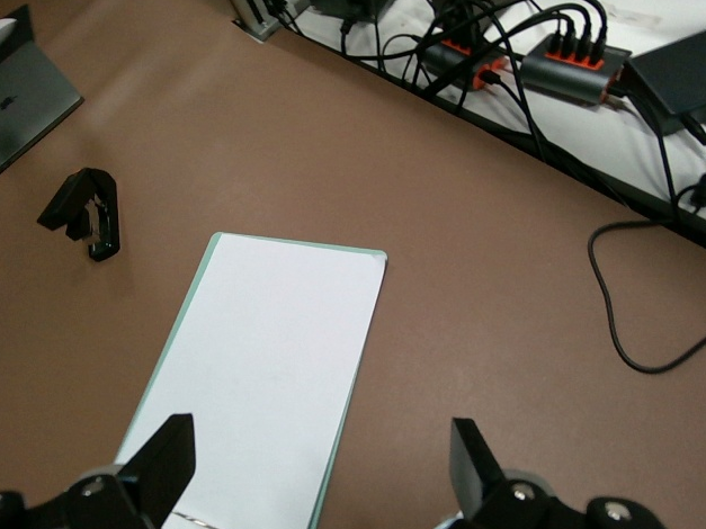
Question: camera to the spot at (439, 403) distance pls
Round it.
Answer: 37cm

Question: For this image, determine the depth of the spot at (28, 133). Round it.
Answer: 74cm

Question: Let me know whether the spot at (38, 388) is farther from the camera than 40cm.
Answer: yep

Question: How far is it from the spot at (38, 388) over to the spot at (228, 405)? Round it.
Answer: 26cm

